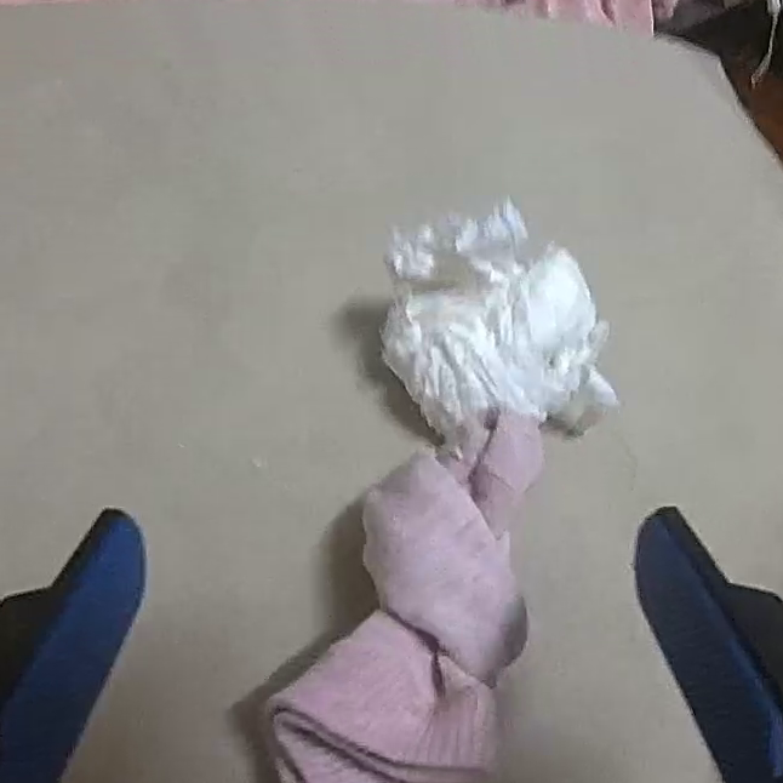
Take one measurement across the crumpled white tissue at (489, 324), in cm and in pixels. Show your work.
True size: about 5.8 cm
Edge pixels: (382, 341), (596, 309)
Size in pixels = sqrt((596 - 382)^2 + (341 - 309)^2) = 216 px
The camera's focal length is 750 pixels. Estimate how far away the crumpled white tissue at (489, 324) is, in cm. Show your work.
Depth = focal length * true size / size in pixels = 750 * 5.8 / 216 = 20.1 cm
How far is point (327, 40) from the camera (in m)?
0.355
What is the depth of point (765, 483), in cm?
18.7
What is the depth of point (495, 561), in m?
0.142
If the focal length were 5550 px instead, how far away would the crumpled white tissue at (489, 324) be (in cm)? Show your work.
Depth = focal length * true size / size in pixels = 5550 * 5.8 / 216 = 149.0 cm
